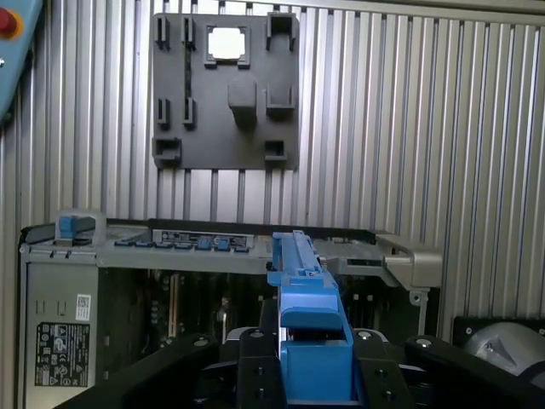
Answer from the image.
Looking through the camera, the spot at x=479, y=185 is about 516 mm away.
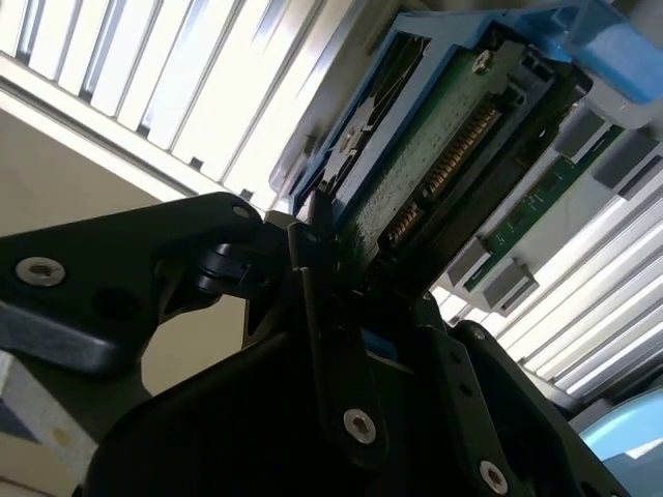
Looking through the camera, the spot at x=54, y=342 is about 63 mm away.
